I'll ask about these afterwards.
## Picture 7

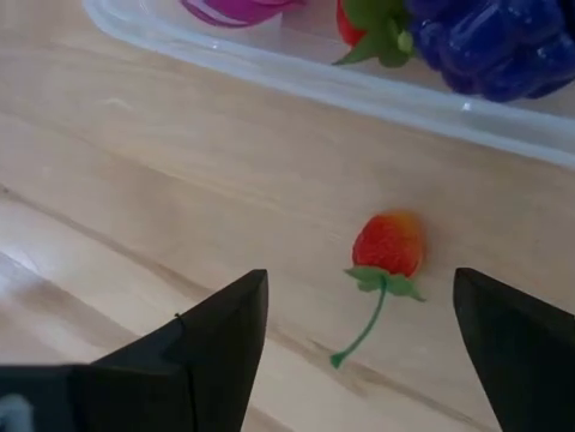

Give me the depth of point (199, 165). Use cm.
18.1 cm.
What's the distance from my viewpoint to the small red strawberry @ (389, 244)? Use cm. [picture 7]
12.4 cm.
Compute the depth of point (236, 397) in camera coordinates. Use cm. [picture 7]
8.1 cm.
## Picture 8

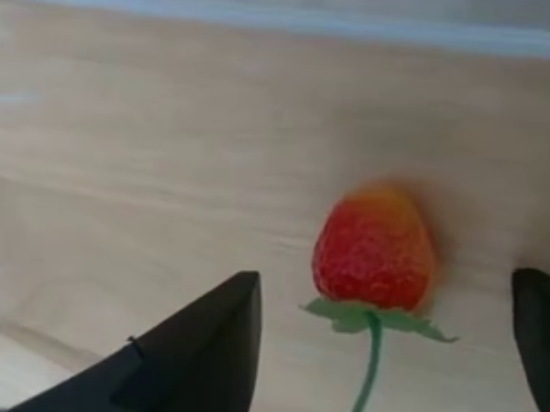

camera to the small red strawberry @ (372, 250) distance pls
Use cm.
9.9 cm.
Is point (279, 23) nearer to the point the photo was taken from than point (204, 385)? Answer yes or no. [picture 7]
No.
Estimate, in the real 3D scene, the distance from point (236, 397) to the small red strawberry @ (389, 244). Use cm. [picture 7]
6.8 cm.
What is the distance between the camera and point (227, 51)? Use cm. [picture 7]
16.4 cm.
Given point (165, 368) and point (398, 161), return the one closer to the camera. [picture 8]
Point (165, 368).
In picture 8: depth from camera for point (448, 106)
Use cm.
9.8 cm.
